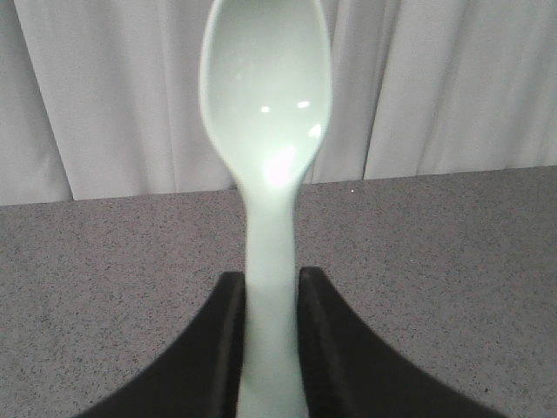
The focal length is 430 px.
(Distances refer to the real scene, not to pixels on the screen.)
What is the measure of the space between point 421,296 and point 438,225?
153 millimetres

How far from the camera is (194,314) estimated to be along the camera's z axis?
54.3 cm

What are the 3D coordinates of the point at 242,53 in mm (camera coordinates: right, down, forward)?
(-8, -41, 128)

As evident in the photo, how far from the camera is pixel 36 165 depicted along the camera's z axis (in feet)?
2.197

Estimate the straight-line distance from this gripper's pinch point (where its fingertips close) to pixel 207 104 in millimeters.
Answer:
59

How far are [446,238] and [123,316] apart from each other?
1.550 ft

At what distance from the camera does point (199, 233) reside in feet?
2.160

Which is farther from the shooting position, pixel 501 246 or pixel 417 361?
pixel 501 246

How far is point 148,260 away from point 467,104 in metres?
0.576

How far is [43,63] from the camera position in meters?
0.573

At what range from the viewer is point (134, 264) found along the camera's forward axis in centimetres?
60.7

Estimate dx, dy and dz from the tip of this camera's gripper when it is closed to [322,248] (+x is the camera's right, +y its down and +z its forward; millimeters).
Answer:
(78, 52, 515)

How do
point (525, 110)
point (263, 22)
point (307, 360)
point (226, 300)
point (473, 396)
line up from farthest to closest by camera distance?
point (525, 110) > point (473, 396) > point (263, 22) > point (226, 300) > point (307, 360)

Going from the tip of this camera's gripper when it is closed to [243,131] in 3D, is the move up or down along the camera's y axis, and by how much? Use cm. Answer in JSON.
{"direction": "up", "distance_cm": 4.8}

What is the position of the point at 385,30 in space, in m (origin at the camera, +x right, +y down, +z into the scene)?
(0.170, -0.239, 0.632)

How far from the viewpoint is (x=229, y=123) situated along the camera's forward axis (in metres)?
0.125

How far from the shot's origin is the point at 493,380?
47.8cm

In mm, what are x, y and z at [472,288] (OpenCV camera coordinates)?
(270, 127, 579)

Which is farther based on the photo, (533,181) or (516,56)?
(533,181)

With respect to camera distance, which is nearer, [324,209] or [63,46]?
[63,46]

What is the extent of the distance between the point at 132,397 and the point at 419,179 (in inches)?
30.30

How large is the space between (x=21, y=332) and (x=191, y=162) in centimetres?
33.3

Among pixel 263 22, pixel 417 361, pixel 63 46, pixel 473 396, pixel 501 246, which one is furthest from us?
pixel 501 246

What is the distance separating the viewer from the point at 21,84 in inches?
23.23

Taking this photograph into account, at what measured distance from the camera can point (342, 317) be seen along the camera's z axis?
0.090 m

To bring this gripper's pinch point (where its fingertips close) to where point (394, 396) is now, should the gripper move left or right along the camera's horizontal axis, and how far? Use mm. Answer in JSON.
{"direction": "right", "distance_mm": 18}

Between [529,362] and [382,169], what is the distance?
1.220ft
